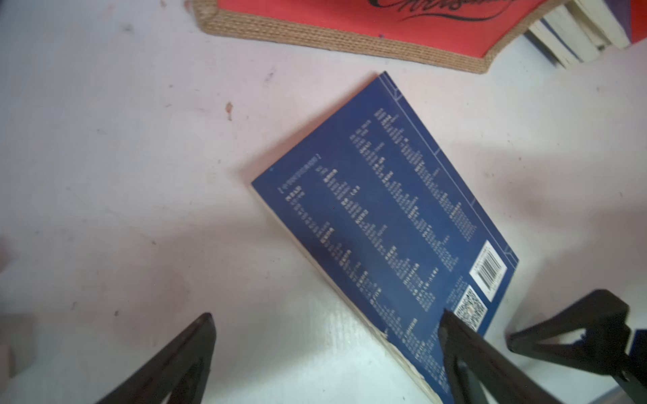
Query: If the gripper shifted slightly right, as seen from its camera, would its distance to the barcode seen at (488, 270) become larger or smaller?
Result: smaller
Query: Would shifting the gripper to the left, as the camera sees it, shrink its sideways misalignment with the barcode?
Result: no
